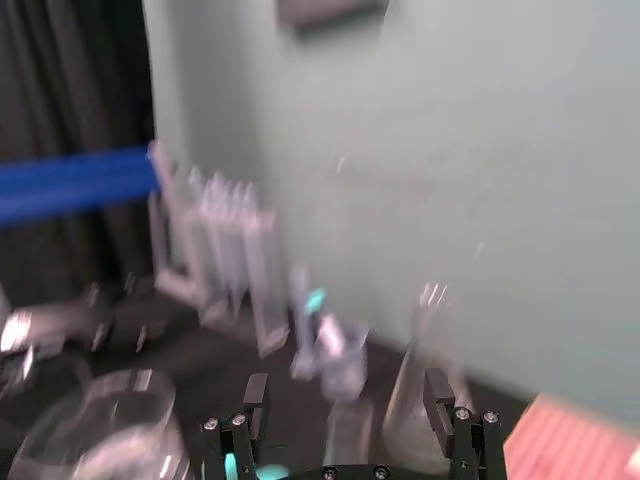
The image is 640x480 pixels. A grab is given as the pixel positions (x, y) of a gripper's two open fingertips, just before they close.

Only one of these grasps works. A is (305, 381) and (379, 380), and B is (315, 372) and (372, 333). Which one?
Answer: B

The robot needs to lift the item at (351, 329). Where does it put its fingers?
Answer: [[306, 356], [374, 351]]

